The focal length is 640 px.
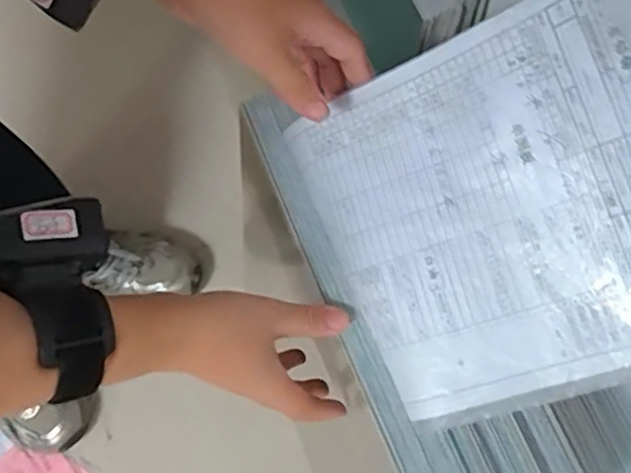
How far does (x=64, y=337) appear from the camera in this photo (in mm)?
308

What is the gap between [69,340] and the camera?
0.308m

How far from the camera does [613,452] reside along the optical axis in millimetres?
449

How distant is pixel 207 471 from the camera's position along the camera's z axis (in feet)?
2.866

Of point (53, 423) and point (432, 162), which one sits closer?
point (432, 162)

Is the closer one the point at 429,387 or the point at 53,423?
the point at 429,387

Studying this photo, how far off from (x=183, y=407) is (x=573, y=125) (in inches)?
27.97

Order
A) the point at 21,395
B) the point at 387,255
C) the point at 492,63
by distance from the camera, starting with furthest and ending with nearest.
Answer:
the point at 387,255 > the point at 492,63 > the point at 21,395

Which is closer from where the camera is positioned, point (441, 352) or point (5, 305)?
point (5, 305)

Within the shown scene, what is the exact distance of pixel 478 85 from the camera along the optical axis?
1.213ft

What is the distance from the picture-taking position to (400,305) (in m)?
0.394

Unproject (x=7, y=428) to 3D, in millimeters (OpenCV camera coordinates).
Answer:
(-397, 249, 881)

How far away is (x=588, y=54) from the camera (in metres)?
0.325

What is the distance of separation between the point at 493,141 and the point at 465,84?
1.49 inches

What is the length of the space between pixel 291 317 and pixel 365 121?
0.436 ft

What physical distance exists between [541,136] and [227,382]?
23.1cm

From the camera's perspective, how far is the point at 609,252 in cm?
34.4

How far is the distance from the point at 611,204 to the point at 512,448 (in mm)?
160

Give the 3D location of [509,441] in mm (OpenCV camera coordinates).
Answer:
(119, 125, 385)

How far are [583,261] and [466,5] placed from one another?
24.2 centimetres

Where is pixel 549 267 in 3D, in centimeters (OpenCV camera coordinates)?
(13.6, 1.8, 36.1)

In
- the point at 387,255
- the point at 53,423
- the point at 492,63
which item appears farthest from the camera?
the point at 53,423

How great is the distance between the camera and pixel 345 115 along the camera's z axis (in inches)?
16.43
